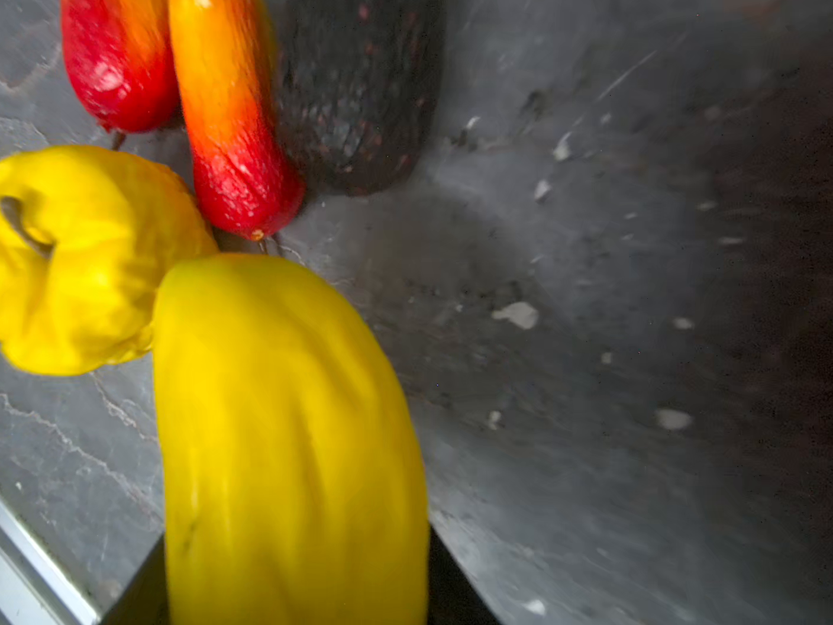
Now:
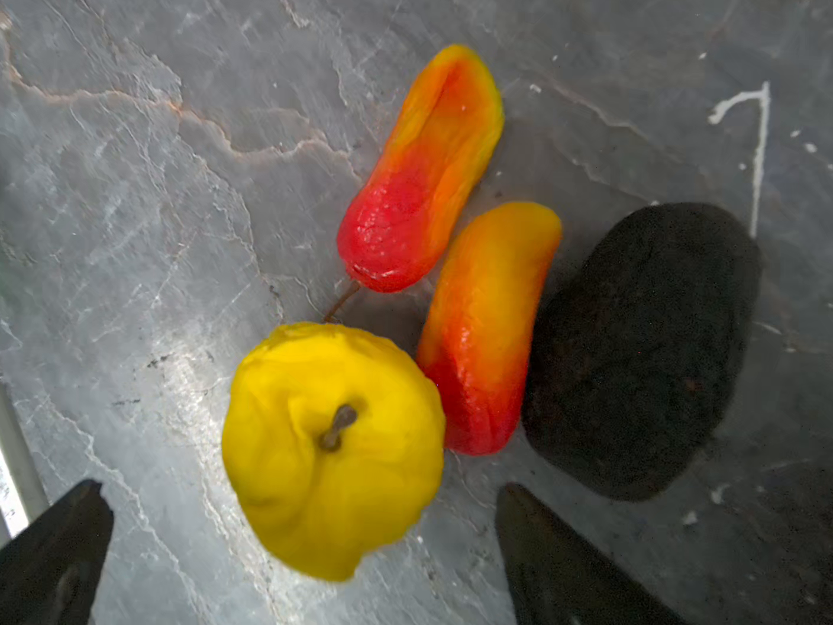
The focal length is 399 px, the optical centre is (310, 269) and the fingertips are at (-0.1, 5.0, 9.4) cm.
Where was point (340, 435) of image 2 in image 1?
[36, 233]
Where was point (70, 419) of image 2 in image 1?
out of view
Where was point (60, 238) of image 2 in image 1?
out of view
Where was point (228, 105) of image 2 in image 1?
out of view
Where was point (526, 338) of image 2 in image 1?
[244, 80]
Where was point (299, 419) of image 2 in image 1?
[5, 240]
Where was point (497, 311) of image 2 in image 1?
[202, 68]
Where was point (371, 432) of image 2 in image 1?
[57, 215]
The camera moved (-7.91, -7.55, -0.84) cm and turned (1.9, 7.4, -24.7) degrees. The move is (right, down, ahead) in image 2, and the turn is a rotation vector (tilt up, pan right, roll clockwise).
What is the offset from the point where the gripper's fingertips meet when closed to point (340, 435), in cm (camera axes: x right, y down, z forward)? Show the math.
Same point in image 1: (36, 233)
Lens distortion: small
Corrected for the turn = (36, 233) rotated by (-1.9, -7.4, 24.7) degrees = (-1, 110)
Disparity in x = -1 - 340 = -341 px
Pixels from centre = -1 - 310 = -311 px
Depth = (focal length * move right - pixels from centre * move ahead) / disparity = (399 * (-7.91) - (-311) * (-0.84)) / (-341) = (-3156.09 - 261.24) / (-341) = -3417.33 / (-341) = 10.0 cm
Right of the camera: about 0.8 cm
Down from the camera: about 3.9 cm
From the fingertips = (right, down, depth) - fingertips = (0.8, 3.9, 10.0) - (-0.1, 5.0, 9.4) = (0.9, -1.1, 0.6) cm
Between the fingers? maybe
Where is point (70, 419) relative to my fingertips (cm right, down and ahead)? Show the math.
Same point in image 1: out of view, so can't triangulate
Depth: about 17.1 cm
Right of the camera: about -10.3 cm
Down from the camera: about 6.0 cm
From the fingertips = (right, down, depth) - fingertips = (-10.3, 6.0, 17.1) - (-0.1, 5.0, 9.4) = (-10.2, 1.0, 7.7) cm
Between the fingers? no
